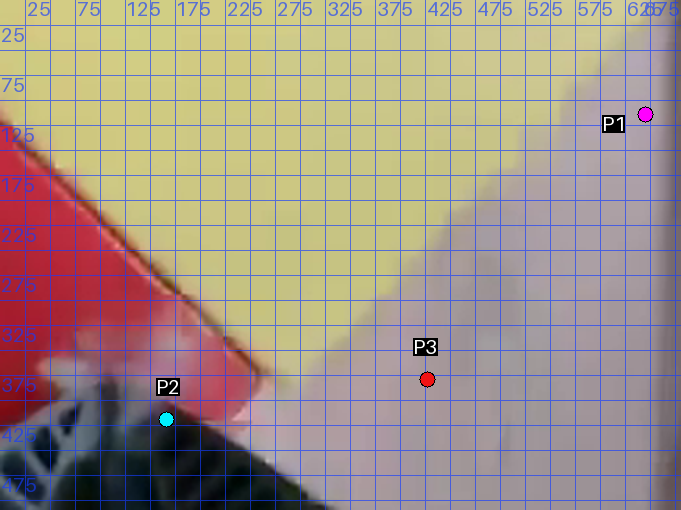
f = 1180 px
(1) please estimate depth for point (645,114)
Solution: 13.8cm
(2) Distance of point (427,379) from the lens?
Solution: 13.7cm
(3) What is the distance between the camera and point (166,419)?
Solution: 11.9cm
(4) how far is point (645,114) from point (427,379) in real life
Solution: 3.8cm
